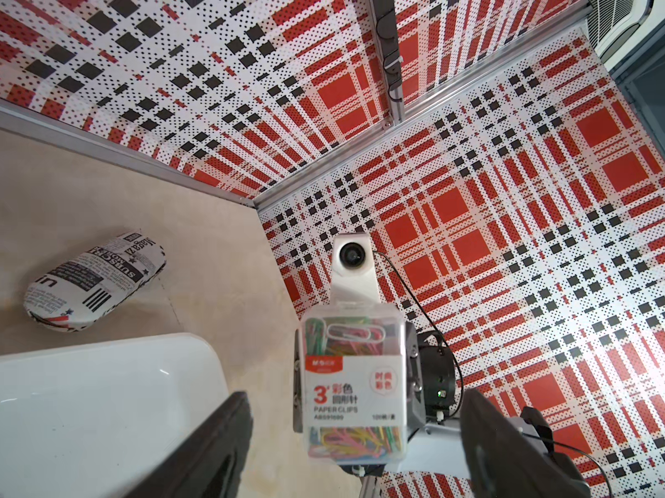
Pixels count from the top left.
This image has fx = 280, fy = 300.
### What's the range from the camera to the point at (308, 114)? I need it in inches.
About 24.1 inches.

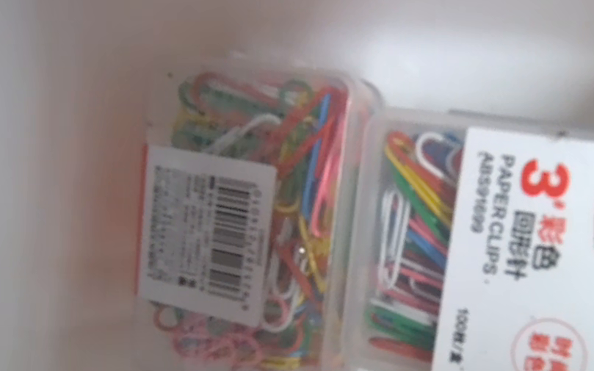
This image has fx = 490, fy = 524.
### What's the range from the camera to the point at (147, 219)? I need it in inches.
About 4.7 inches.

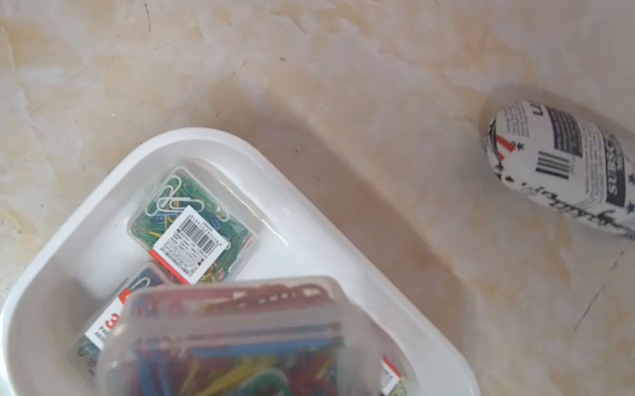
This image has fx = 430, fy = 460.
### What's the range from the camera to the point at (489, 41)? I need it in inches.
About 13.5 inches.

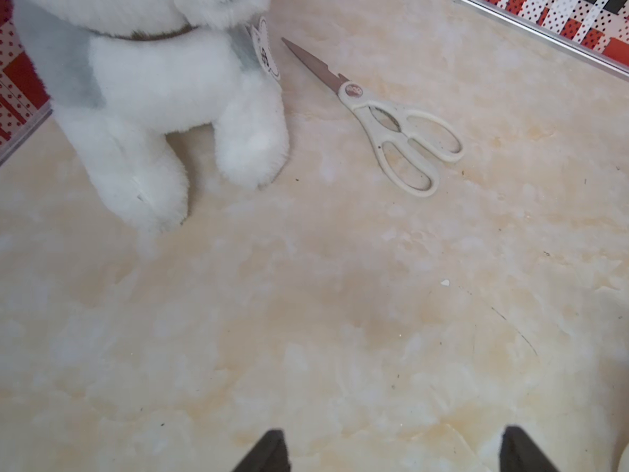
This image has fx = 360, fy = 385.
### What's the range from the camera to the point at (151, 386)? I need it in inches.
About 9.6 inches.

